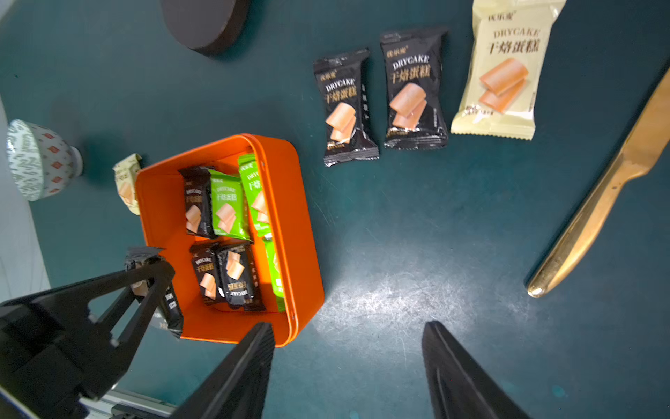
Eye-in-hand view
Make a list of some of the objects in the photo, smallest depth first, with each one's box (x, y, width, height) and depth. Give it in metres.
1. cream snack packet: [451, 0, 114, 140]; 0.162 m
2. green snack packet: [238, 153, 33, 84]; 0.237 m
3. dark round object: [161, 0, 89, 55]; 0.255 m
4. green snack packet: [263, 239, 21, 60]; 0.261 m
5. green snack packet: [209, 169, 42, 71]; 0.277 m
6. orange plastic bin: [136, 134, 188, 213]; 0.291 m
7. cream snack packet: [113, 153, 28, 62]; 0.348 m

